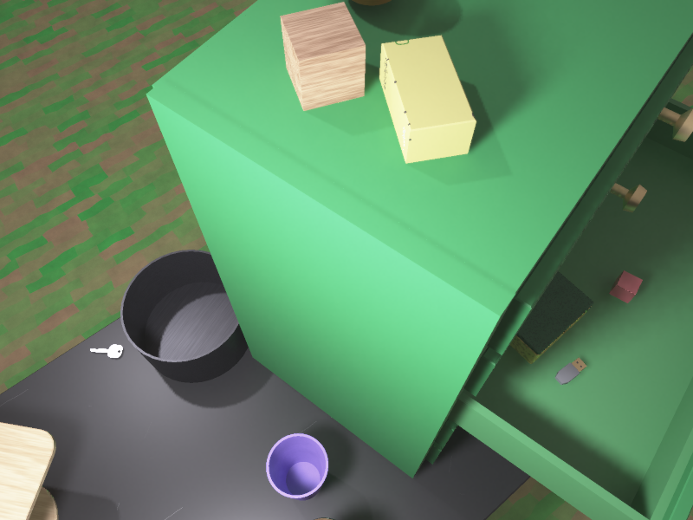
The camera is separated from the cup at (297, 466) by eighty centimetres.
As the crow flies, the surface at (191, 264) to the box at (425, 99) is sixty centimetres.
Checking the box at (425, 99) against the surface at (294, 271), the farther from the camera turns out to be the surface at (294, 271).
The front-to-back separation from the cube at (324, 55) back to the plug at (570, 371) is twenty-five centimetres.
Between the surface at (539, 308) and the surface at (191, 264), the lens is nearest to the surface at (539, 308).
Relative to the camera, the surface at (460, 206) sits at a depth of thirty-seven centimetres.
The camera is separated from the surface at (553, 190) by thirty-eight centimetres.
Ranking the surface at (362, 446) and the surface at (100, 323) by depth, the farther comes out as the surface at (100, 323).
